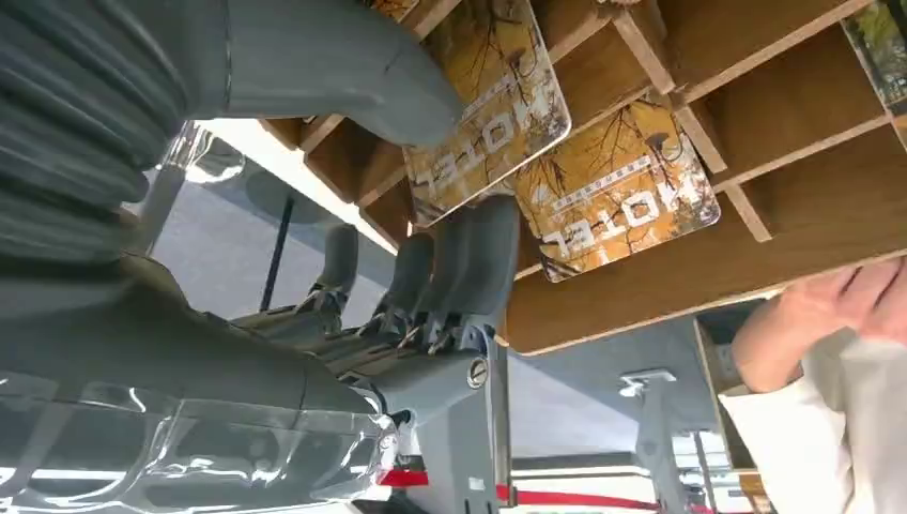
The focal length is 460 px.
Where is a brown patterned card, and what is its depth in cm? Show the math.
Position in the image: (615, 195)
Edges: (530, 222), (696, 153)
Span in pixels = sqrt((696 - 530)^2 + (222 - 153)^2) = 180 px
Actual span: about 5.1 cm
Distance = focal length * actual span / span in pixels = 460 * 5.1 / 180 = 13.0 cm
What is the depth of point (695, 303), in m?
0.137
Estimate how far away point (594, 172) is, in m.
0.135
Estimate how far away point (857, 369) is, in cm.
65.6
